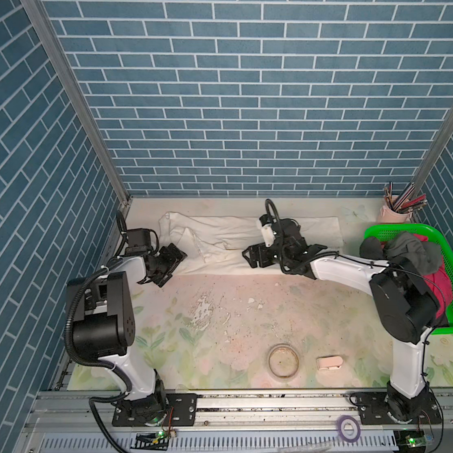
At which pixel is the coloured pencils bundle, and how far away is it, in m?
(404, 200), 1.071 m
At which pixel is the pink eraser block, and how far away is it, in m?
(324, 362), 0.799 m
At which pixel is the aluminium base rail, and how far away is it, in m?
(322, 410), 0.767 m
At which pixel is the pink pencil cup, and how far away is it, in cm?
(386, 215), 106.5 cm
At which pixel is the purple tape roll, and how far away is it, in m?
(342, 421), 0.730 m
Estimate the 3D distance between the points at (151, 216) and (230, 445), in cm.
79.1
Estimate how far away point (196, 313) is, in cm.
92.1
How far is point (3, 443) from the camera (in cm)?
67.6
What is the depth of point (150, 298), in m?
0.95
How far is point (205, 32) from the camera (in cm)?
80.4
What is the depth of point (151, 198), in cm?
127.8
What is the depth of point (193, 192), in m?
1.26
